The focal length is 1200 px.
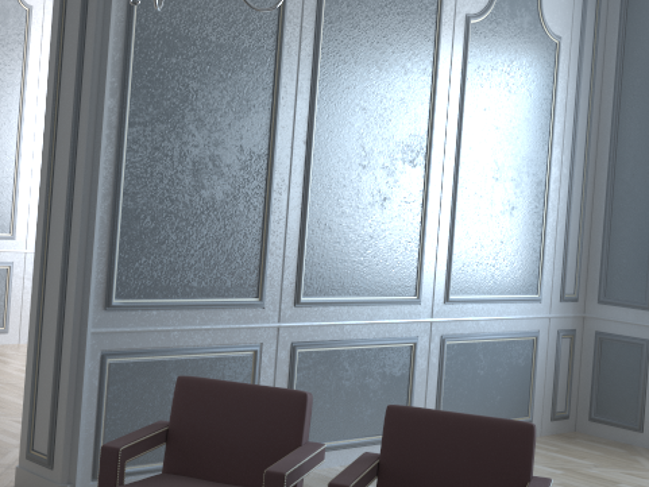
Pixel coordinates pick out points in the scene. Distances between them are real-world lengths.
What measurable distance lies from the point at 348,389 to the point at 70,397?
1.51 meters

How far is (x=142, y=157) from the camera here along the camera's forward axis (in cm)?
461

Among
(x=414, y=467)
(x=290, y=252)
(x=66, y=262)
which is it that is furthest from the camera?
(x=290, y=252)

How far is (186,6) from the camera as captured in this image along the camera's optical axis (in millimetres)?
4699

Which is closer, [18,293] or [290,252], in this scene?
[290,252]

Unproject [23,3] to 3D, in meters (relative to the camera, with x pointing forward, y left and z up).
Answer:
(8.20, 2.10, 1.68)

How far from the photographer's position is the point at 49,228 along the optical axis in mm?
4611

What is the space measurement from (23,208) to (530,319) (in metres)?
3.79

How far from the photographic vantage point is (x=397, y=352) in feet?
18.9

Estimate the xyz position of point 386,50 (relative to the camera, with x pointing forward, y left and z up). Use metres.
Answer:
(5.54, -0.29, 0.90)

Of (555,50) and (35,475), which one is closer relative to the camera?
(35,475)

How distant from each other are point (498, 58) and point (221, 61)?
185 cm

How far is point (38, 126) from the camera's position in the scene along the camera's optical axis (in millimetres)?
8397

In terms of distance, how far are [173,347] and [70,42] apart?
1.28 metres

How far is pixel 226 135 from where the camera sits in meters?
4.90

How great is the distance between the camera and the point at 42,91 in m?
8.40

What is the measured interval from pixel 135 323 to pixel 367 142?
58.2 inches

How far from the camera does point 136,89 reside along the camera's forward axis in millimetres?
4565

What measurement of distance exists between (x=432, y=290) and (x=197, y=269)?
150 centimetres

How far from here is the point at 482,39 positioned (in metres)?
6.03

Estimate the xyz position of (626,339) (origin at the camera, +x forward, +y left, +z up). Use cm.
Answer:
(668, -165, -52)

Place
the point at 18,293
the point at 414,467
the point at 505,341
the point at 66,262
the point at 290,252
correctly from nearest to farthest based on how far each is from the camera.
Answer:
1. the point at 414,467
2. the point at 66,262
3. the point at 290,252
4. the point at 505,341
5. the point at 18,293
